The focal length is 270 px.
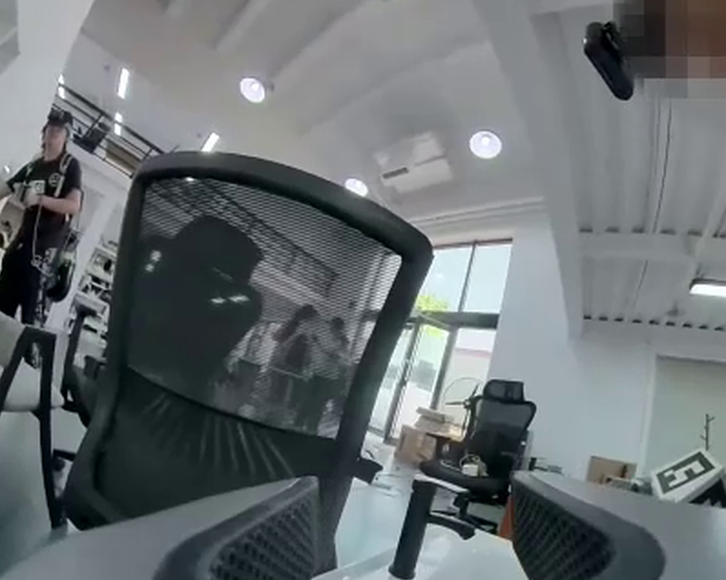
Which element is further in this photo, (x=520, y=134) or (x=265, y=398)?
(x=520, y=134)

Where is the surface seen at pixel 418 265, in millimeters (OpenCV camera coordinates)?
(70, -33, 352)

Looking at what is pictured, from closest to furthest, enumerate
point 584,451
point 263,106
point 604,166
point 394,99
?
point 604,166 → point 584,451 → point 394,99 → point 263,106

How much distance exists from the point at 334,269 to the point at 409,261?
0.095 metres

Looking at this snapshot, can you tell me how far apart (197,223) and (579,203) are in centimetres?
243.8

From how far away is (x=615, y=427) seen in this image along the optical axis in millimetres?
2255

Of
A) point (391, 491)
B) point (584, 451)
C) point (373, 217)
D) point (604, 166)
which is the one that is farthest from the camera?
point (584, 451)

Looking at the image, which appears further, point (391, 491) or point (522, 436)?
point (391, 491)

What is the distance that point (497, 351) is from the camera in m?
3.853

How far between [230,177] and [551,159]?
1.810m

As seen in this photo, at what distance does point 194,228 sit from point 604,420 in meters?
4.190

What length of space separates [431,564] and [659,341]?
4.255 meters

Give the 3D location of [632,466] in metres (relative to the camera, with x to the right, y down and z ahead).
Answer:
(3.148, 1.993, 1.853)

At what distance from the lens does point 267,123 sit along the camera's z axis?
5850mm

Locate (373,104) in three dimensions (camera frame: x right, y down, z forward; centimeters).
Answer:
(7.2, -340.2, 477.9)

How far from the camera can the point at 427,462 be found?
56.56 inches

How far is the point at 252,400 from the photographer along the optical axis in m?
0.372

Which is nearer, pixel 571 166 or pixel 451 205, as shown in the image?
pixel 571 166

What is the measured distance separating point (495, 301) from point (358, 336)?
4808 mm

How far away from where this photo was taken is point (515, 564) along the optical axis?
1.103 ft

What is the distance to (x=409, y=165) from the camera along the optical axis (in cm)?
542.9

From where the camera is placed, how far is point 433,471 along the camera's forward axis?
1.345m

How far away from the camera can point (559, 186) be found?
1.550m
